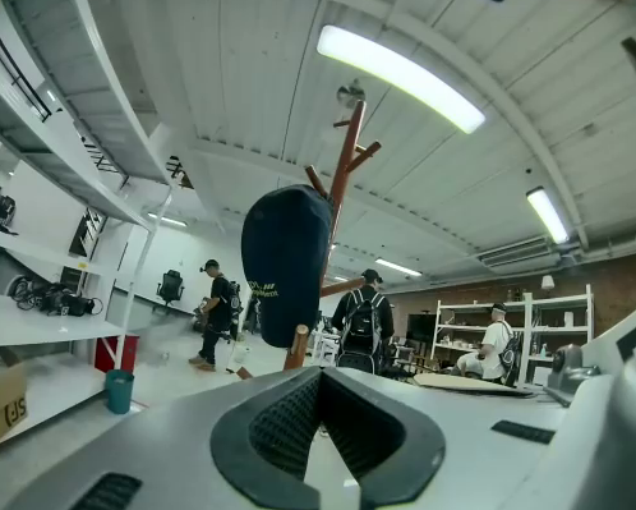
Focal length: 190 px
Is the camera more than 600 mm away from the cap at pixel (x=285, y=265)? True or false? False.
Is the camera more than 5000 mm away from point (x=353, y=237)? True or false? False.
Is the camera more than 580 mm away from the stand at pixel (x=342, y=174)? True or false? False.
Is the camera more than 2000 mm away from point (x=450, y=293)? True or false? True.
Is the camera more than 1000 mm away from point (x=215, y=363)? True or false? True.
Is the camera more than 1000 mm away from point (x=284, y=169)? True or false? True.
